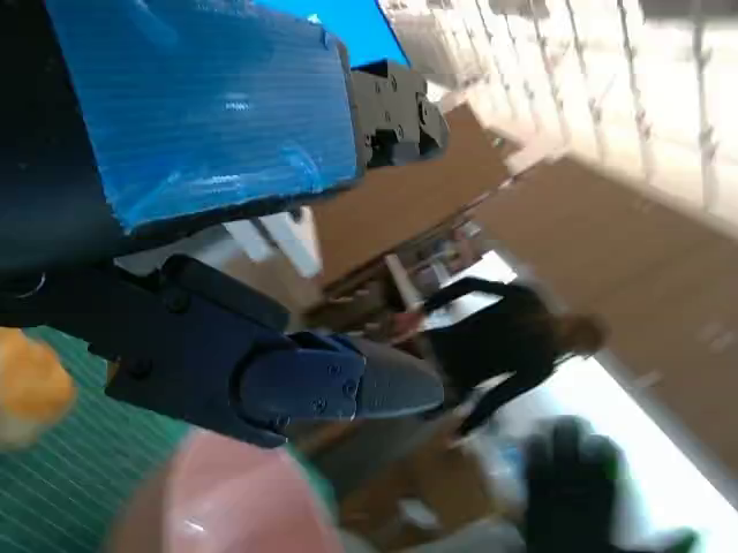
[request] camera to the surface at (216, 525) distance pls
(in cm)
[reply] The camera is 35.8 centimetres from the surface at (216, 525).
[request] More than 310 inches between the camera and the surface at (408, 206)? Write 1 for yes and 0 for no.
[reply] 0
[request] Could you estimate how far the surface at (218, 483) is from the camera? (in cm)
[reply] Around 34.8 centimetres.
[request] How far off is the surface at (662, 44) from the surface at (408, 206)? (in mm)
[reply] They're about 2105 millimetres apart.
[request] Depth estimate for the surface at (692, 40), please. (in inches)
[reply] The depth is 111.9 inches.
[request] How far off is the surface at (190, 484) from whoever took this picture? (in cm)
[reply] Close to 32.7 centimetres.
